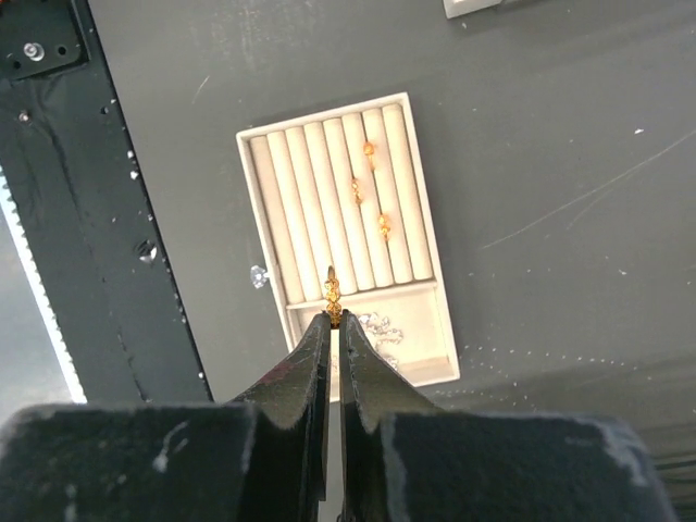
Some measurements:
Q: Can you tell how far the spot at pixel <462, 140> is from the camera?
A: 0.341 m
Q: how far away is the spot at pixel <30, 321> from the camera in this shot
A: 0.386 m
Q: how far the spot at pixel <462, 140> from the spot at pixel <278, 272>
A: 0.183 m
